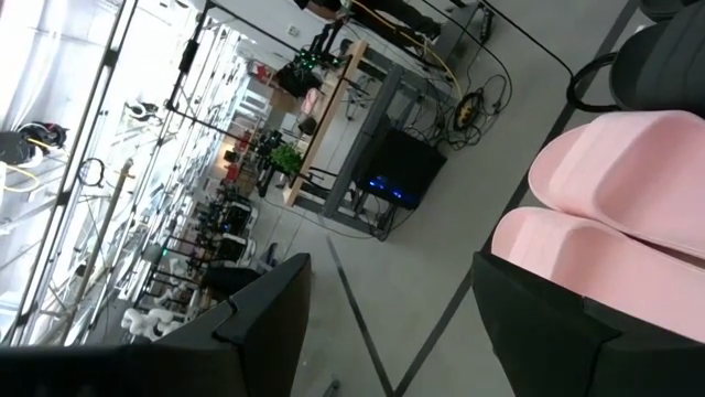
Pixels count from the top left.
If I'm looking through this camera, how far away is the pink slides @ (616,208)? [centimetres] Round it. Spell it out.
Twenty-six centimetres.
distance from pixel (376,44) to the pink slides @ (616,208)? [centimetres] Round it. Spell it out.
Two hundred seventy-five centimetres.
I want to know how far pixel (96,55) is from the camera. [centimetres] Round it. Spell it out.
Three hundred nineteen centimetres.
am i right that pixel (119,226) is further from camera than pixel (8,188)
Yes.
Pixel (121,195) or pixel (376,44), farther from camera?
Pixel (121,195).
